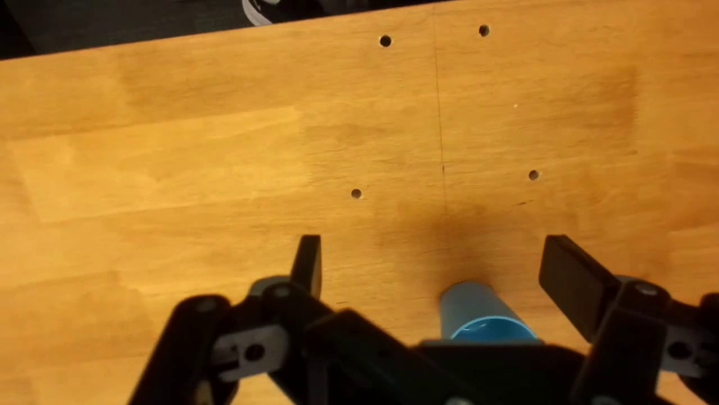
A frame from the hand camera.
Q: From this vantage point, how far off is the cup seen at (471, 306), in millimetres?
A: 340 millimetres
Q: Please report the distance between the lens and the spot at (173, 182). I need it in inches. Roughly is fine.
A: 15 inches
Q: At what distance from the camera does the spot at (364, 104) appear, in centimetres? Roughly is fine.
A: 35 centimetres
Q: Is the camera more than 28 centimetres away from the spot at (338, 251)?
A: Yep
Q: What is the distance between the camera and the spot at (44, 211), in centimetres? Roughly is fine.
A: 39 centimetres
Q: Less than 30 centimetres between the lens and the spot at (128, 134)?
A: Nope
